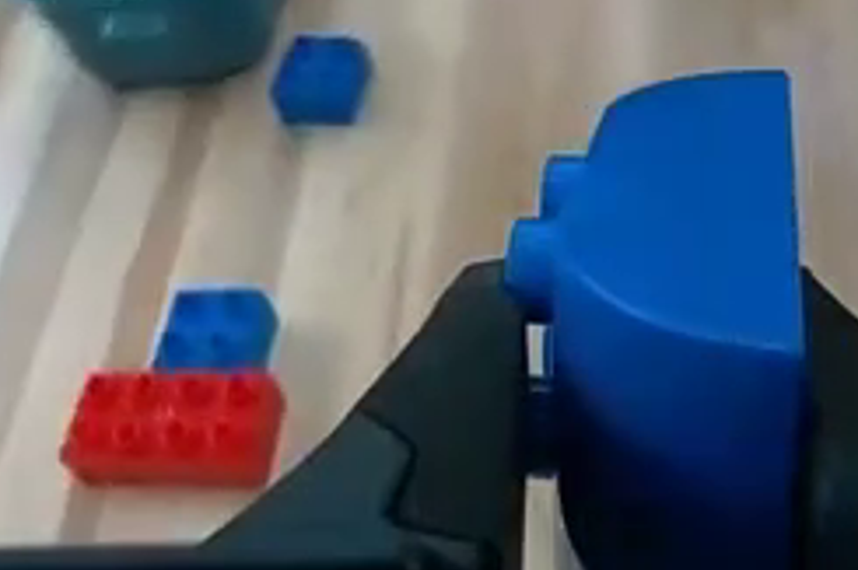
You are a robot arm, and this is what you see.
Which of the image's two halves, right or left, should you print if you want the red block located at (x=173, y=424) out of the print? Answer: right
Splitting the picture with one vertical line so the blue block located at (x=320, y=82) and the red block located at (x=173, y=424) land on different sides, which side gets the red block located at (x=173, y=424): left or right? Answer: left
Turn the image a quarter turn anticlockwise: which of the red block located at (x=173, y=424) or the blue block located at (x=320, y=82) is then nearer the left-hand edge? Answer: the blue block
